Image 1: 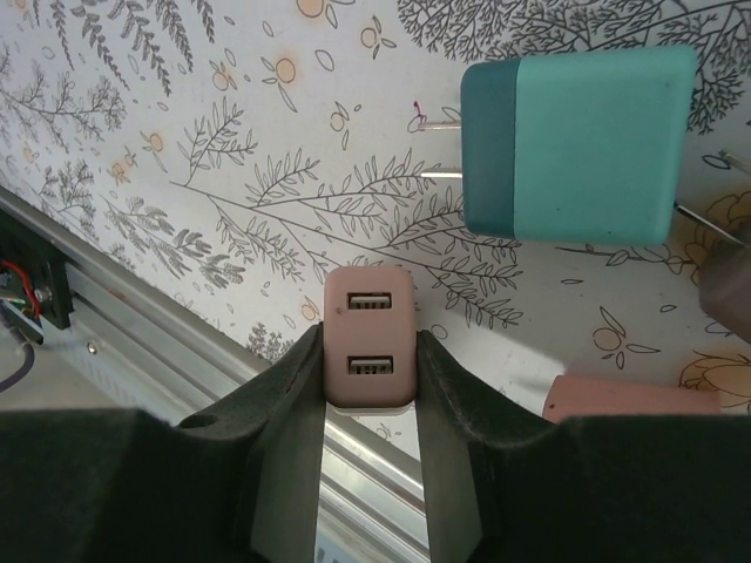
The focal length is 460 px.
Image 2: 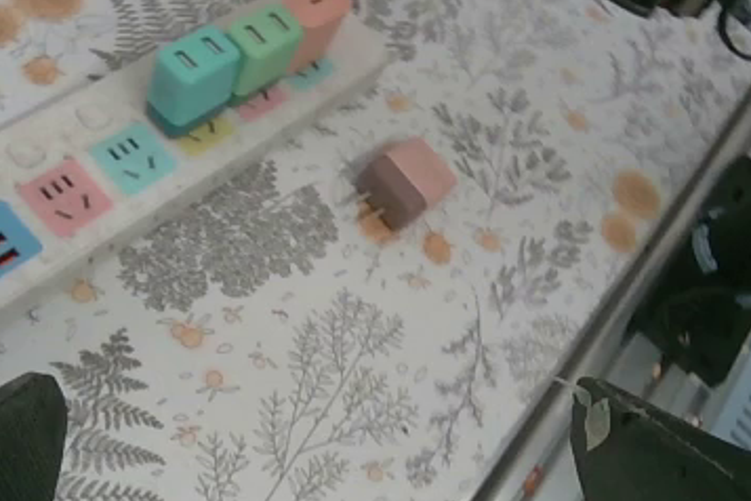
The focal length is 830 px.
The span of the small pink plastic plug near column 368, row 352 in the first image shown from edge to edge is 0.026 m.
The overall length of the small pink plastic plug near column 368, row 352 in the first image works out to 0.041 m.
